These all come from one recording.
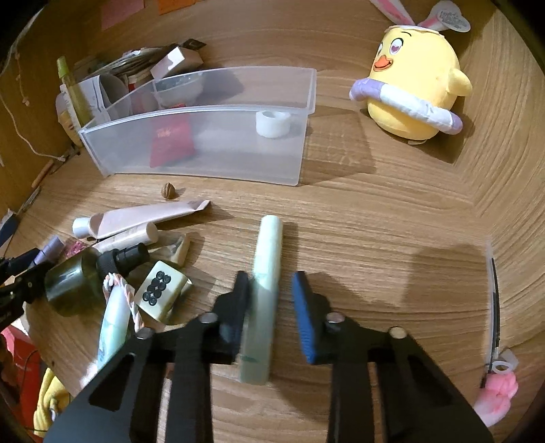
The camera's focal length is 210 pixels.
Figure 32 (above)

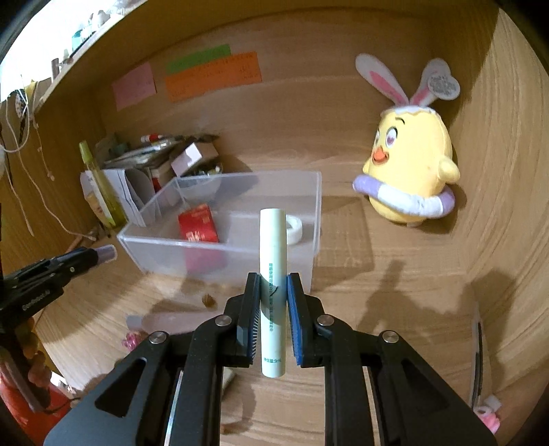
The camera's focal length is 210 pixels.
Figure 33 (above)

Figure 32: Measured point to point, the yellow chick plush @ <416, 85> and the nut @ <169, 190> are 0.285 m apart.
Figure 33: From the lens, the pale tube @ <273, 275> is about 0.108 m away.
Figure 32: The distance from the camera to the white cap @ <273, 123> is 0.134 m.
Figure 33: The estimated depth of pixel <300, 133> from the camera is 0.368 m.
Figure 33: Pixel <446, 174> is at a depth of 0.163 m.
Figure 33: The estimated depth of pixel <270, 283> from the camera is 0.107 m.
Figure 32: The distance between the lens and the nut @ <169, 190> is 0.177 m.
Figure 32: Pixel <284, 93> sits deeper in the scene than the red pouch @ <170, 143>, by 0.080 m.
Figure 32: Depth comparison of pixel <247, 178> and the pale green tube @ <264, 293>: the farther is pixel <247, 178>.
